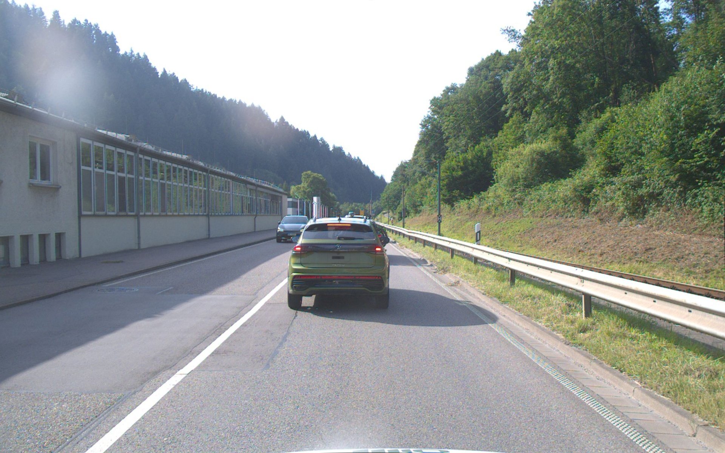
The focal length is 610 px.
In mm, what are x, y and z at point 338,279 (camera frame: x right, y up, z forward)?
(-464, -828, 9278)

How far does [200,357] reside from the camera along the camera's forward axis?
6593mm

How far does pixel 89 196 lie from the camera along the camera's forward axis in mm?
20690

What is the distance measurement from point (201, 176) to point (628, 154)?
77.8ft

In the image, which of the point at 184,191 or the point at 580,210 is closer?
the point at 184,191

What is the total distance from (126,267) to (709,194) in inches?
909

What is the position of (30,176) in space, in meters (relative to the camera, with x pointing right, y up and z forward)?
(-9.41, 1.25, 16.98)

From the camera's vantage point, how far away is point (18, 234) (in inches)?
642

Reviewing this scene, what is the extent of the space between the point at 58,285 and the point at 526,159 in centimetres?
4793

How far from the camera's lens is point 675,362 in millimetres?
5696

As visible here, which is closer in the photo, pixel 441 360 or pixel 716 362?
pixel 716 362

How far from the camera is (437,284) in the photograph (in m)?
14.3

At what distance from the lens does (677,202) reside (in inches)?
1117

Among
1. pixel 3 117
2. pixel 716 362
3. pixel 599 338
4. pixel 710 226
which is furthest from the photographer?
pixel 710 226

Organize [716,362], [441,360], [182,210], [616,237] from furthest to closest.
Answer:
[182,210]
[616,237]
[441,360]
[716,362]

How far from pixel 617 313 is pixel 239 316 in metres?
5.46

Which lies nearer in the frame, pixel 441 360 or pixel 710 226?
pixel 441 360

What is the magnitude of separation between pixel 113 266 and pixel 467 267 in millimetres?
9752

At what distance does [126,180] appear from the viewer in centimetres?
2377

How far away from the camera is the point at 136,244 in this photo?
24.9m

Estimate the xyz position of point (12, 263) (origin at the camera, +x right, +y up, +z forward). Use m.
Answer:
(-9.45, -1.03, 16.17)

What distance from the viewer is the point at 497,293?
11.5 meters

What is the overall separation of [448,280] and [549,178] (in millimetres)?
42214
